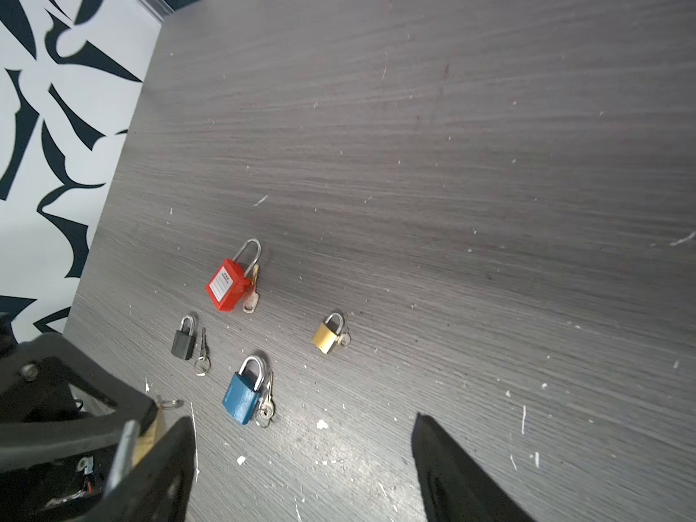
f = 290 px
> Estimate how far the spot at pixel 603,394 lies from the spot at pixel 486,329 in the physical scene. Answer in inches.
2.7
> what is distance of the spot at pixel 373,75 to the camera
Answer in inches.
12.7
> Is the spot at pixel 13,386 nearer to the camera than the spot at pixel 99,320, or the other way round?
spot at pixel 13,386
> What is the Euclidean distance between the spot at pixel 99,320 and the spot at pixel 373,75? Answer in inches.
22.1
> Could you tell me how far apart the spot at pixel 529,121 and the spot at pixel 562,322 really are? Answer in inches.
5.7
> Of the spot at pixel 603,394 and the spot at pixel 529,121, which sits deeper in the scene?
spot at pixel 529,121
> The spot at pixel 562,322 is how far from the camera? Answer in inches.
8.5
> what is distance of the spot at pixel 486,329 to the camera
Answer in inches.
9.1
